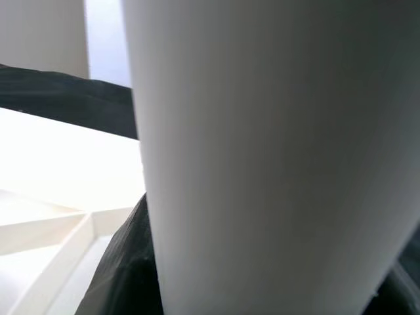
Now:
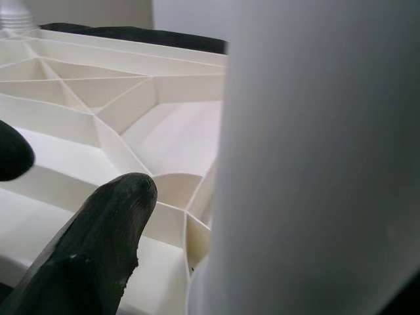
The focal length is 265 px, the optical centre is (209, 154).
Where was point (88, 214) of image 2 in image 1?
on the gripper
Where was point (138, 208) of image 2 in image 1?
on the gripper
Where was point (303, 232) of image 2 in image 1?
out of view
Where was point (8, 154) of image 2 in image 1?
out of view
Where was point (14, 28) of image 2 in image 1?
out of view
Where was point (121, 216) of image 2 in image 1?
on the gripper
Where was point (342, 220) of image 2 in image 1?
out of view
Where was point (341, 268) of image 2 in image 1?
out of view
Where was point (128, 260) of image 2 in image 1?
on the gripper
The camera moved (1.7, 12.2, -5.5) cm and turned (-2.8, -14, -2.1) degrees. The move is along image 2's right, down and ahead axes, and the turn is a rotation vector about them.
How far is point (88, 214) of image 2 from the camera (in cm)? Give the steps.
Match in image 1: it moves with the camera, so can't triangulate
Estimated depth: about 6.9 cm
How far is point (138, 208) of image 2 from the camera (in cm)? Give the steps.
Match in image 1: it moves with the camera, so can't triangulate
Estimated depth: about 8.0 cm
